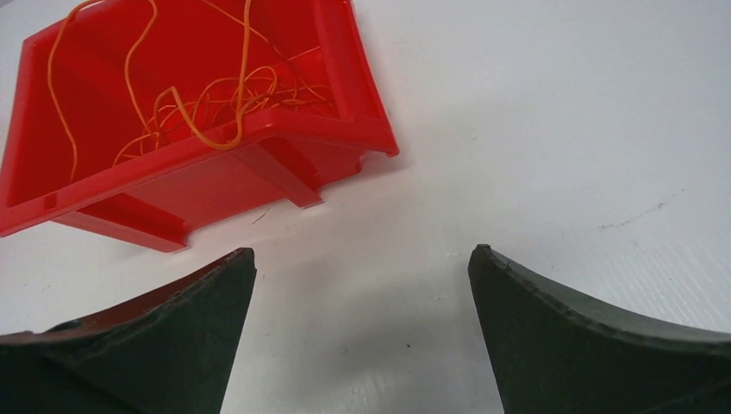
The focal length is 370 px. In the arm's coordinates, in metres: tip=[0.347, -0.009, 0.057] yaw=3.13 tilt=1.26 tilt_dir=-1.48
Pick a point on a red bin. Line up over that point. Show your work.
Red bin: at (143, 200)
Where the gripper would land: (385, 270)
Gap right in the image ≈ -0.109 m
Gap up in the image ≈ 0.031 m
Image right, in the arm's axes = (cos(yaw), sin(yaw)) = (cos(3.13), sin(3.13)) = (-1.000, 0.012)
Image up, in the arm's axes = (-sin(yaw), cos(yaw)) = (-0.012, -1.000)
Move = gap right × image right + gap up × image up = -0.109 × (-1.000, 0.012) + 0.031 × (-0.012, -1.000) = (0.109, -0.032) m
Goal = tip + move = (0.347, -0.009) + (0.109, -0.032) = (0.456, -0.041) m
Length of the move = √(0.109² + (-0.032)²) = 0.114 m
Lined up to begin with (within 0.02 m)? 0.114 ≥ 0.02, so no
